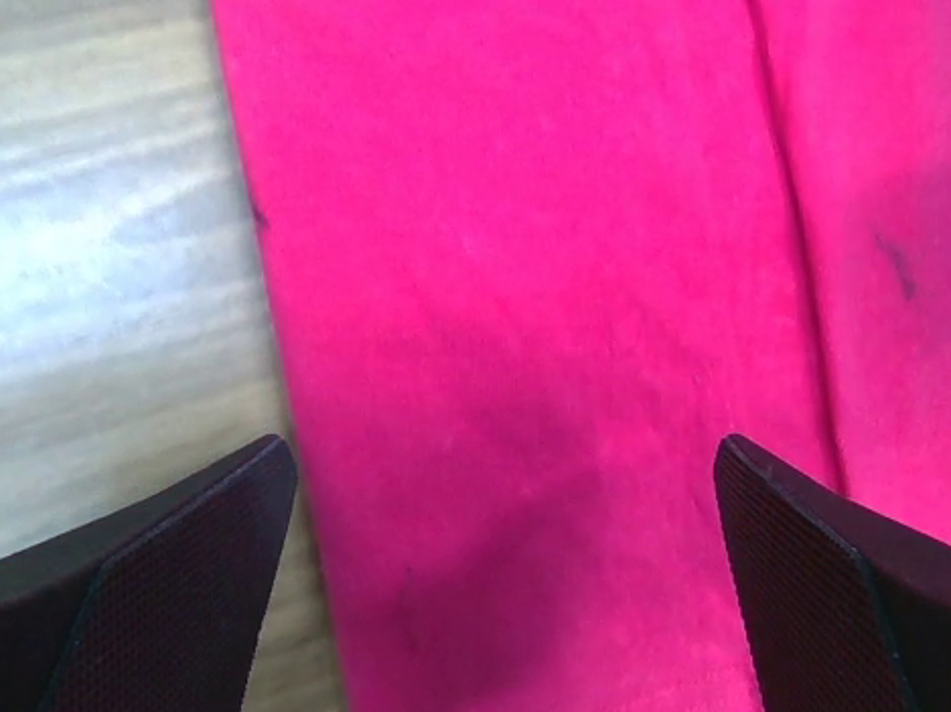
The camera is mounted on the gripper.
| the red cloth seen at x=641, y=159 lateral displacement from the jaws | right: 3.1 cm |
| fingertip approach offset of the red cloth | 7.1 cm |
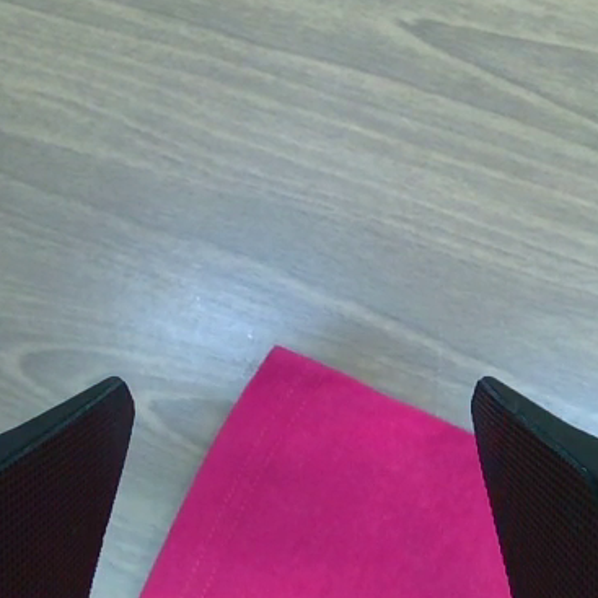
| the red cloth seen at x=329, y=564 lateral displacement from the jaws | right: 0.8 cm |
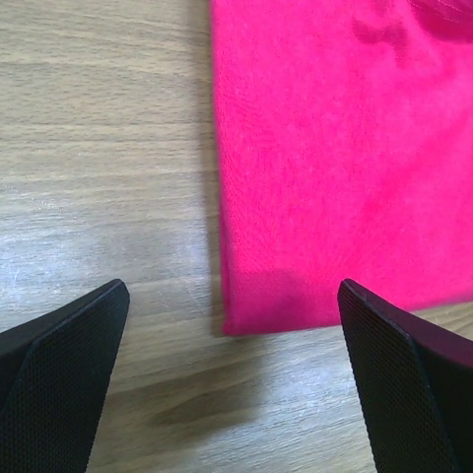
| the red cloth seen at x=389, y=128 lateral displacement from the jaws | right: 8.2 cm |
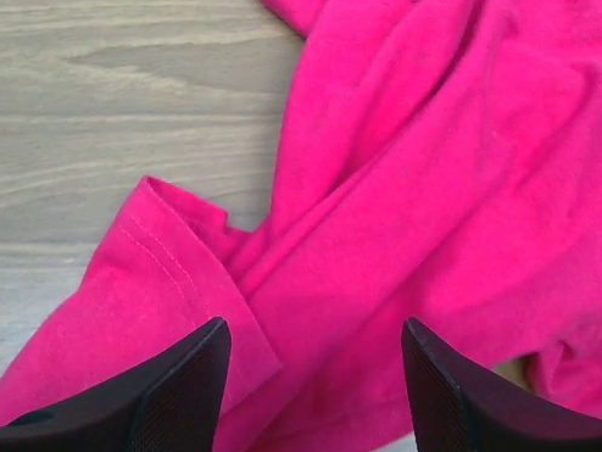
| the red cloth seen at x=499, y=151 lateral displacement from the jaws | right: 8.2 cm |
